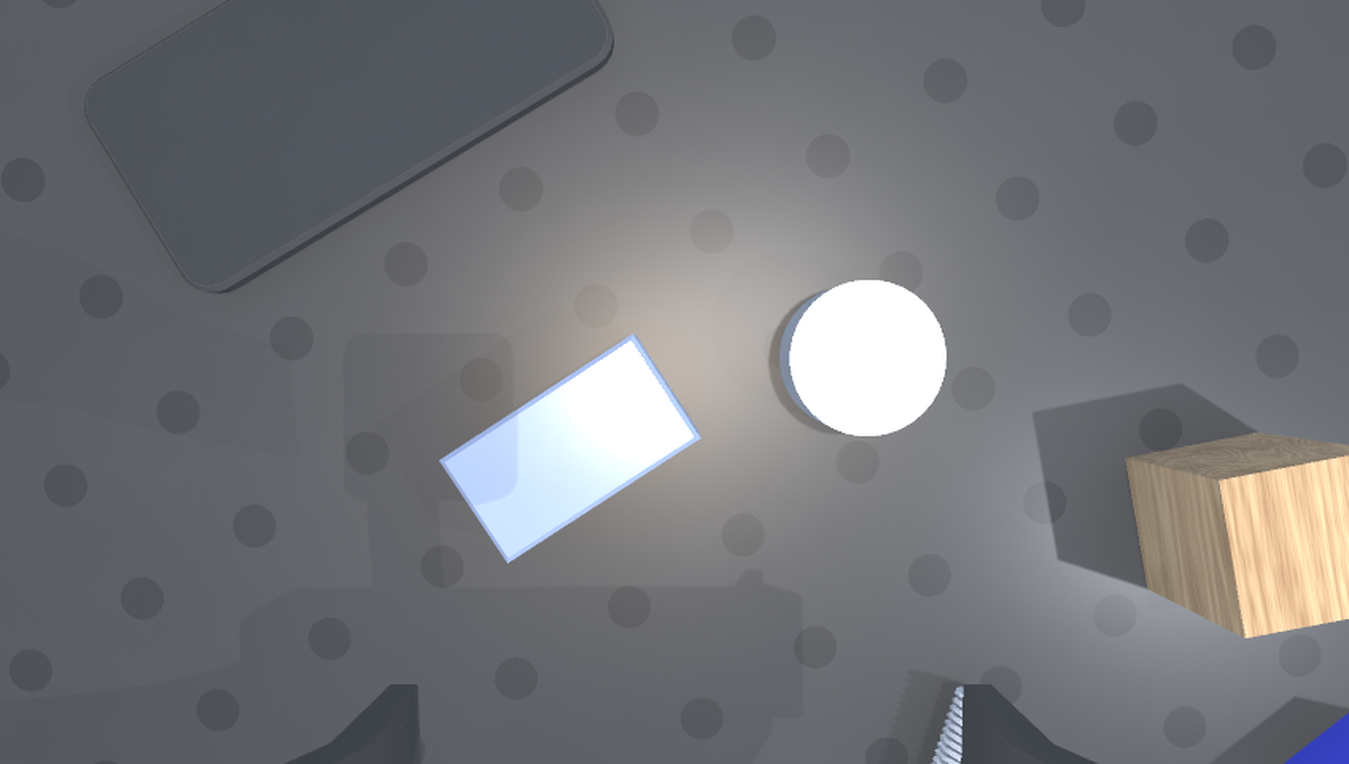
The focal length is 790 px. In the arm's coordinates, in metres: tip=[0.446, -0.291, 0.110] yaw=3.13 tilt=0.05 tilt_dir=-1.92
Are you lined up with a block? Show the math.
Block: at (570, 448)
Where the gripper would land: (681, 545)
Offset right in the image: about -0.032 m
Offset up in the image: about 0.037 m
Image right, in the arm's axes = (cos(yaw), sin(yaw)) = (cos(3.13), sin(3.13)) = (-1.000, 0.012)
Image up, in the arm's axes = (-sin(yaw), cos(yaw)) = (-0.012, -1.000)
Move = offset right * image right + offset up * image up = -0.032 * (-1.000, 0.012) + 0.037 * (-0.012, -1.000) = (0.032, -0.037) m
Goal = tip + move = (0.446, -0.291) + (0.032, -0.037) = (0.478, -0.328) m
Distance to move = sqrt(0.032^2 + (-0.037)^2) = 0.049 m
Lined up (within 0.02 m)? 0.049 >= 0.02, so no
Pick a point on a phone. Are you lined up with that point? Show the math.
Phone: at (322, 113)
Where the gripper would land: (681, 545)
Offset right in the image: about -0.112 m
Offset up in the image: about 0.141 m
Image right, in the arm's axes = (cos(yaw), sin(yaw)) = (cos(3.13), sin(3.13)) = (-1.000, 0.012)
Image up, in the arm's axes = (-sin(yaw), cos(yaw)) = (-0.012, -1.000)
Move = offset right * image right + offset up * image up = -0.112 * (-1.000, 0.012) + 0.141 * (-0.012, -1.000) = (0.110, -0.142) m
Goal = tip + move = (0.446, -0.291) + (0.110, -0.142) = (0.556, -0.433) m
Distance to move = sqrt(0.110^2 + (-0.142)^2) = 0.180 m
Lined up (within 0.02 m)? 0.180 >= 0.02, so no
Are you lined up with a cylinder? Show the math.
Cylinder: at (863, 357)
Where the gripper would land: (681, 545)
Offset right in the image: about 0.054 m
Offset up in the image: about 0.063 m
Image right, in the arm's axes = (cos(yaw), sin(yaw)) = (cos(3.13), sin(3.13)) = (-1.000, 0.012)
Image up, in the arm's axes = (-sin(yaw), cos(yaw)) = (-0.012, -1.000)
Move = offset right * image right + offset up * image up = 0.054 * (-1.000, 0.012) + 0.063 * (-0.012, -1.000) = (-0.055, -0.062) m
Goal = tip + move = (0.446, -0.291) + (-0.055, -0.062) = (0.391, -0.353) m
Distance to move = sqrt((-0.055)^2 + (-0.062)^2) = 0.083 m
Lined up (within 0.02 m)? 0.083 >= 0.02, so no
